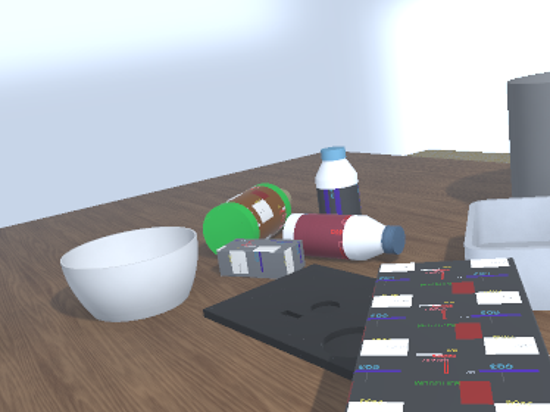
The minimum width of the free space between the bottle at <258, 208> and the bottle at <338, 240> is 3.7 centimetres.
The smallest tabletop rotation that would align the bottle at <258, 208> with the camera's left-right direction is 66 deg.
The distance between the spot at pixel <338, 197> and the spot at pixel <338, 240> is 9.7 centimetres.
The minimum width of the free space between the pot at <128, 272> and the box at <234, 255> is 2.9 centimetres.
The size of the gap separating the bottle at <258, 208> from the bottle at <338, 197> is 4.8 centimetres.
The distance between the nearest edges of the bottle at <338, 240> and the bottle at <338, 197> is 2.8 centimetres.
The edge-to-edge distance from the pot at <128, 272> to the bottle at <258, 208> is 6.1 centimetres.
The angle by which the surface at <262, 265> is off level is 90 deg.
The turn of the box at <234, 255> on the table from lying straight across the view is 29 deg.
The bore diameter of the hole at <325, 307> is 2.7 centimetres.
